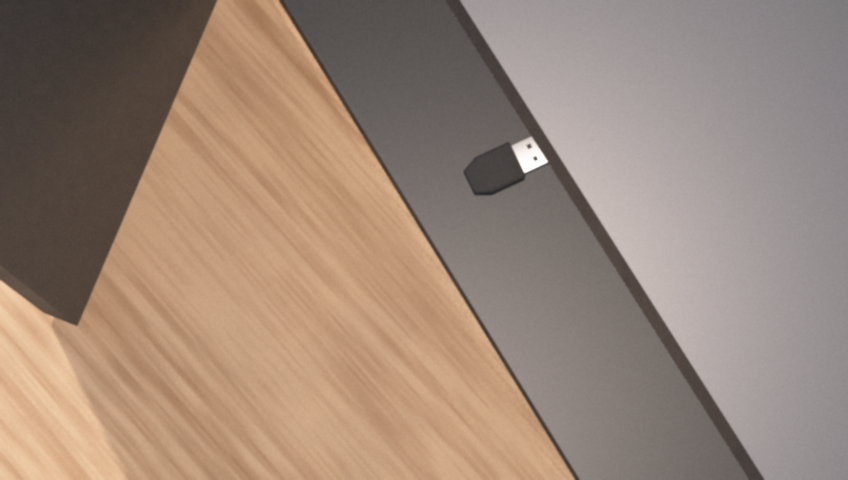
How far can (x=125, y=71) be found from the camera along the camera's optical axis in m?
0.65

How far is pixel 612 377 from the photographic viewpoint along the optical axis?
71.2 cm

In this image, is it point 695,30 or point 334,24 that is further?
point 334,24

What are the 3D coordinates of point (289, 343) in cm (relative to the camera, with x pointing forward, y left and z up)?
(72.9, 5.2, -4.0)

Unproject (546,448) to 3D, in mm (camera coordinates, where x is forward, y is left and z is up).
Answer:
(723, -47, -79)

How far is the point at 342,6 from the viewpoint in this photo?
29.01 inches

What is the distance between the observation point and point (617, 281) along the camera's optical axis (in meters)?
0.72

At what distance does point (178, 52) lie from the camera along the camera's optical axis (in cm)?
71.7

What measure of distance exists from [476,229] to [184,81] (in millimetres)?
131

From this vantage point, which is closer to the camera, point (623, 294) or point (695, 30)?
point (695, 30)

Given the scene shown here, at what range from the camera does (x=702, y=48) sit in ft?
1.36

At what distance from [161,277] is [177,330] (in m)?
0.02

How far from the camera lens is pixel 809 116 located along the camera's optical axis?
41.2 centimetres

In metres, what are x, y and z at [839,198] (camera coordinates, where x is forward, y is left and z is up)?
(0.409, -0.089, 0.009)

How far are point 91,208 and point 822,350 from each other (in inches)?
13.47

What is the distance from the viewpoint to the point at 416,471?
0.72 m

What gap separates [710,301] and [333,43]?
13.97 inches

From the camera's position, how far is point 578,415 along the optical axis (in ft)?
2.33

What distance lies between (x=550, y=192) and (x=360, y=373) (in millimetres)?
100

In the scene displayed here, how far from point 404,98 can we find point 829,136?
0.34 meters
